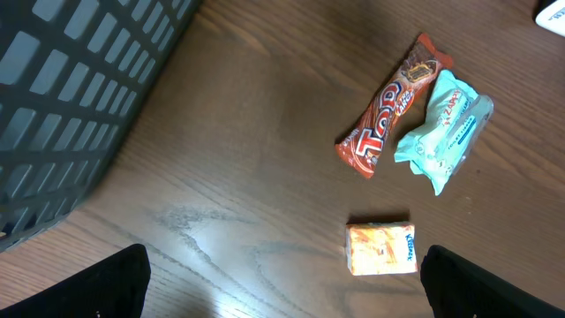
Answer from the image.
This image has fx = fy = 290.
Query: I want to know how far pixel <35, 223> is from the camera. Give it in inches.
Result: Approx. 9 inches.
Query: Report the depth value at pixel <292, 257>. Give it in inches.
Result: Approx. 13 inches.
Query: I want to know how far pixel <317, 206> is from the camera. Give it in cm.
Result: Approx. 33 centimetres.
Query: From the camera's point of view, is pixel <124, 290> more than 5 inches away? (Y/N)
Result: N.
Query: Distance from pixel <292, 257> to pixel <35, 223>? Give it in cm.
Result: Approx. 24 centimetres.
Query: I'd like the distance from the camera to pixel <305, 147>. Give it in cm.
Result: Approx. 33 centimetres.
